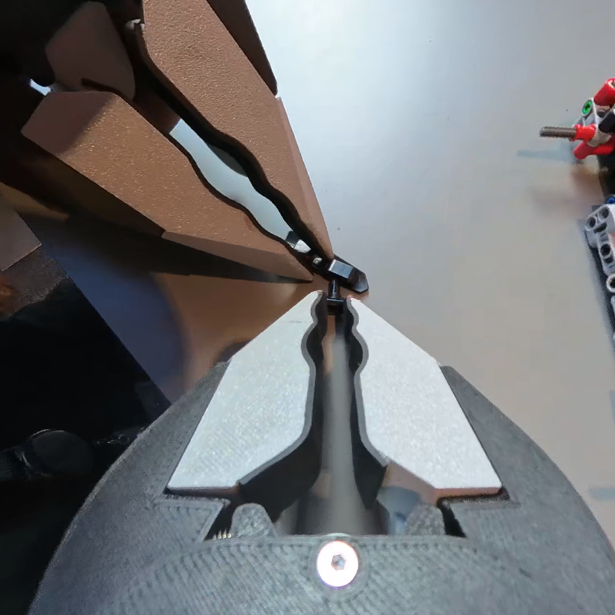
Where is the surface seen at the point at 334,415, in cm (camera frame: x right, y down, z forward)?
(1.3, 4.7, 14.0)

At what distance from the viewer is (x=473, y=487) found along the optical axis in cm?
5.9

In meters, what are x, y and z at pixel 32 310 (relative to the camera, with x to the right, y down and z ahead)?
(-0.223, 0.005, 0.303)

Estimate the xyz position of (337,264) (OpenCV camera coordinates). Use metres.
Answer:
(0.016, -0.018, 0.155)

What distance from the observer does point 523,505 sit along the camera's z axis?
0.055 m

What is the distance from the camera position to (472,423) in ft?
0.238

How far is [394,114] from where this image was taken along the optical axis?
0.190 metres

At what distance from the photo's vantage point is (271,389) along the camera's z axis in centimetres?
8.6

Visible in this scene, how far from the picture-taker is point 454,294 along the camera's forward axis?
0.503ft

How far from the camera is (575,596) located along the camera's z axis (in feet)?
0.140

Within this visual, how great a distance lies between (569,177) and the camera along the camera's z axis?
0.168m

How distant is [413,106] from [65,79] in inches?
6.26

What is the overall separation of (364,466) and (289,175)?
10.5 cm

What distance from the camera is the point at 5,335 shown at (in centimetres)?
21.5

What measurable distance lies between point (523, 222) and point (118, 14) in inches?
6.92
